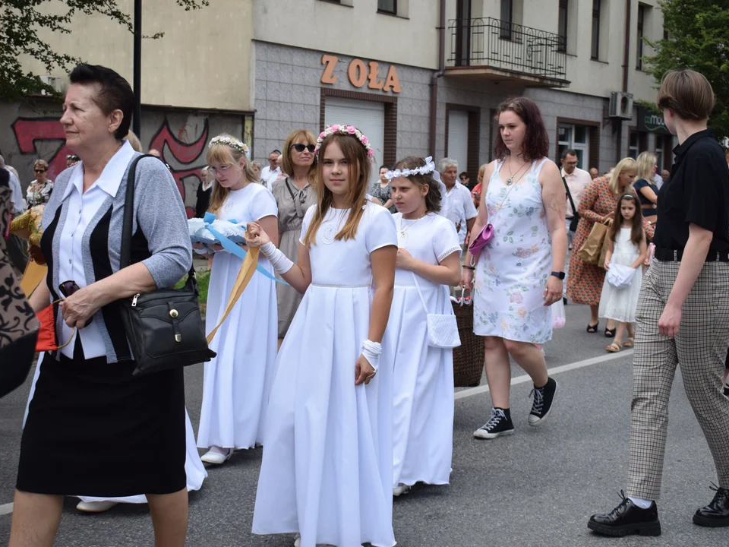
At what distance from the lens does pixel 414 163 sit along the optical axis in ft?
18.0

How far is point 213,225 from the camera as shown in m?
4.53

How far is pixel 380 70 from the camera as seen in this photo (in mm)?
22376

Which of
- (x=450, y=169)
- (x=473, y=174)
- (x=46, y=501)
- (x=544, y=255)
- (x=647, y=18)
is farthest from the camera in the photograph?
(x=647, y=18)

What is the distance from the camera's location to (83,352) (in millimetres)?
3207

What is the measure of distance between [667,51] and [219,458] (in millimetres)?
25563

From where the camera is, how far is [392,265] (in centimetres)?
417

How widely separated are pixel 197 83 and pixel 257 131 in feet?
7.07

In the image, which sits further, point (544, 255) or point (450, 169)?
point (450, 169)

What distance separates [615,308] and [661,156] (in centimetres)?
2719

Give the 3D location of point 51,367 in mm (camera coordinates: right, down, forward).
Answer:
(-1035, 310, 3302)

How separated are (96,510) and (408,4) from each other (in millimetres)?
19954

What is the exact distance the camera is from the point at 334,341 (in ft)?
13.5

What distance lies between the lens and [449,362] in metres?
5.43

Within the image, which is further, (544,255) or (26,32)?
(26,32)

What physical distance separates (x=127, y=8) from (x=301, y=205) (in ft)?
52.9

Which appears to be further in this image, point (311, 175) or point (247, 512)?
point (311, 175)

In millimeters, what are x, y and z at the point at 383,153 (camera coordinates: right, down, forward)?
(445, -2748, 22986)

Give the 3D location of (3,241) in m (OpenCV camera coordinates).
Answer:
(-0.87, -0.08, 2.42)

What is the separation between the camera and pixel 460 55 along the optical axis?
80.2 ft

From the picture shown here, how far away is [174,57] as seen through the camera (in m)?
21.3

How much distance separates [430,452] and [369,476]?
1.14 metres

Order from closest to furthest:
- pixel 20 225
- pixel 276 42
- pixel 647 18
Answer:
pixel 20 225 < pixel 276 42 < pixel 647 18
